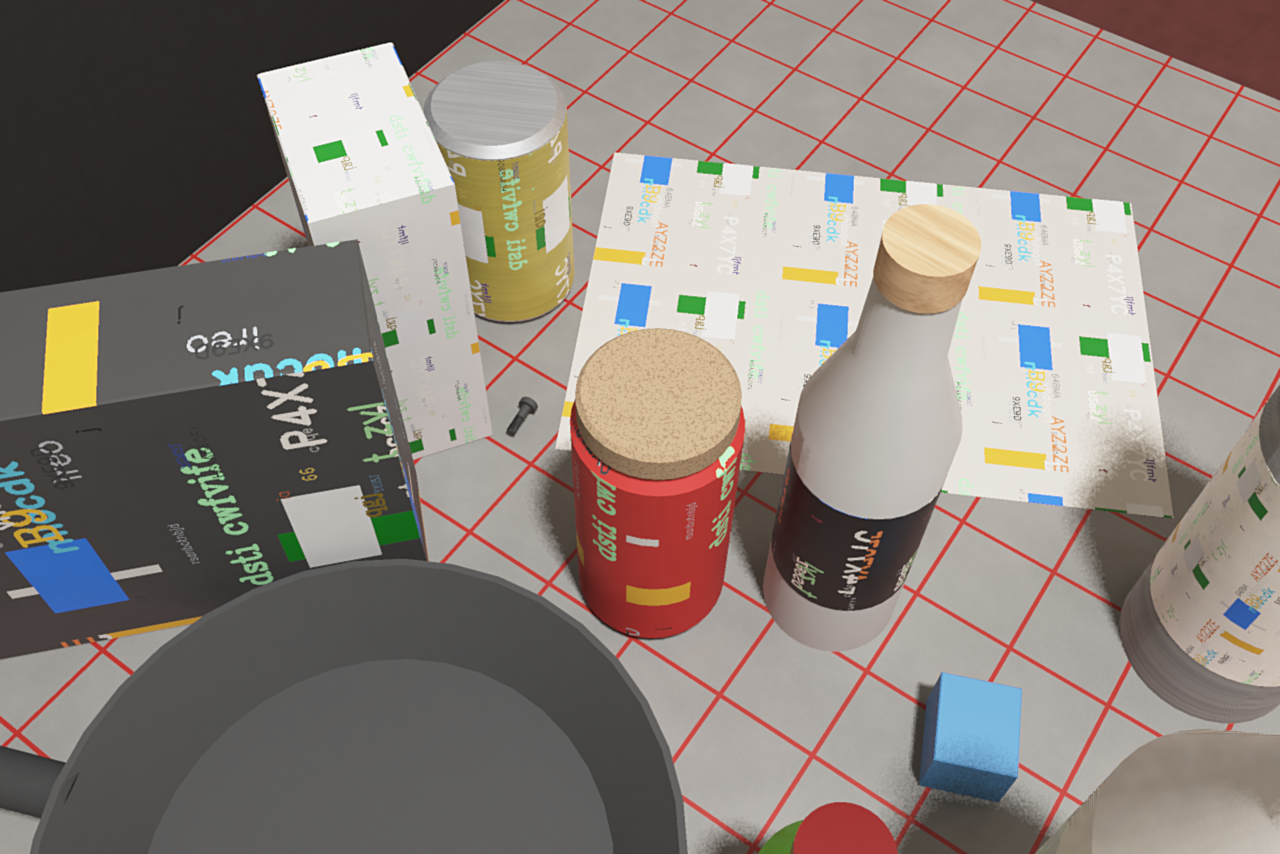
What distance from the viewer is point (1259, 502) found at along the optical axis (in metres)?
0.439

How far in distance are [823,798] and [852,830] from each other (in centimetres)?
15.6

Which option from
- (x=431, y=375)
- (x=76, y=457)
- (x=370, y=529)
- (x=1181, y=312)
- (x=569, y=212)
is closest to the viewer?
(x=76, y=457)

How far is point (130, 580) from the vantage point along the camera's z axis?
51.7 cm

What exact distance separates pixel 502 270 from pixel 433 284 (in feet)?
0.350

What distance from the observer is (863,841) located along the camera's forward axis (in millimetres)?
362

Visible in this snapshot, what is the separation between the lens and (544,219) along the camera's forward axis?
601 mm

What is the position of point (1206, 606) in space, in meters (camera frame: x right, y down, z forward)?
(0.220, 0.070, 0.486)

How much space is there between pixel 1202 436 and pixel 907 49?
1.031 ft

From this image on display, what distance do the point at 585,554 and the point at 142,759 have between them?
0.194 m

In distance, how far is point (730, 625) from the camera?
0.559 metres

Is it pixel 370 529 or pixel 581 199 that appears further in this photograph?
pixel 581 199

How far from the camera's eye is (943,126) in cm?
74.7

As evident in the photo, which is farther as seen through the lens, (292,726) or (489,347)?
(489,347)

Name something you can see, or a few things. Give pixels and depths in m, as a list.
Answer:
- jar (655,478): 0.446 m

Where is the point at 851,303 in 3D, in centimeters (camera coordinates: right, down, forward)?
(11.3, -6.6, 66.7)

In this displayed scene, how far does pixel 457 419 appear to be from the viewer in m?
0.595

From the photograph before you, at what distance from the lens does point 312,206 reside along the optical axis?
468 mm
